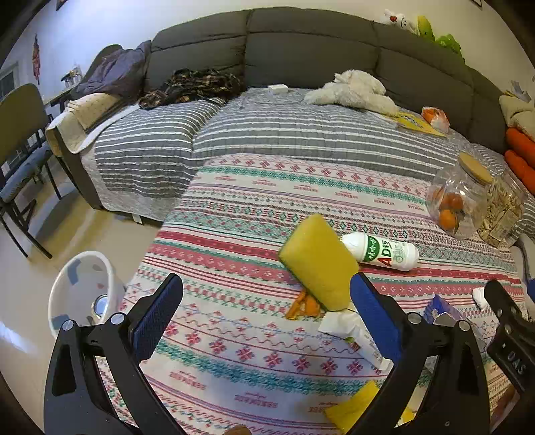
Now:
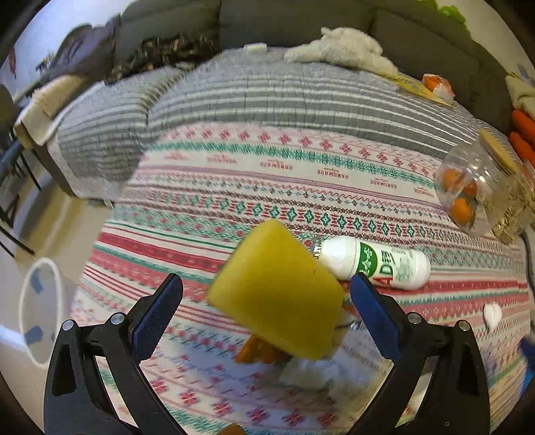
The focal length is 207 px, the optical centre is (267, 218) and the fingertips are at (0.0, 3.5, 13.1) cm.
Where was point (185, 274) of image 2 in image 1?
[244, 260]
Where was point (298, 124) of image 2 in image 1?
[319, 158]
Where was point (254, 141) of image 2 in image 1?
[288, 170]
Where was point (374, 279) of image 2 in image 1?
[378, 260]
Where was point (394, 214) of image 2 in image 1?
[392, 223]
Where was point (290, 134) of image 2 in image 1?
[314, 166]
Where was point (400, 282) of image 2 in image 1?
[397, 262]
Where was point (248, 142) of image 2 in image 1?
[283, 170]
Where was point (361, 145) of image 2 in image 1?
[367, 174]
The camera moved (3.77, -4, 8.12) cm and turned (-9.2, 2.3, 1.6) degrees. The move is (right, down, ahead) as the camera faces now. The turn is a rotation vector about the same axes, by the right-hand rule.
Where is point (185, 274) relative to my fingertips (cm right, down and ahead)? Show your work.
Same point in image 1: (244, 260)
Lens distortion: too large to triangulate
Depth by eye ≈ 17.4 cm
Right of the camera ≈ -7.6 cm
Down from the camera ≈ 5.2 cm
From the fingertips = (right, down, depth) - fingertips = (-7.6, 5.2, 17.4) - (0.0, 3.5, 13.1) = (-7.6, 1.7, 4.3) cm
Between the fingers? no
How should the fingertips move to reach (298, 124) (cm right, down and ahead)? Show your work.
Same point in image 1: (319, 158)
Lens distortion: too large to triangulate
Depth by eye ≈ 29.2 cm
Right of the camera ≈ 4.7 cm
Down from the camera ≈ -14.5 cm
From the fingertips = (right, down, depth) - fingertips = (4.7, -14.5, 29.2) - (0.0, 3.5, 13.1) = (4.7, -18.0, 16.1) cm
Between the fingers? no
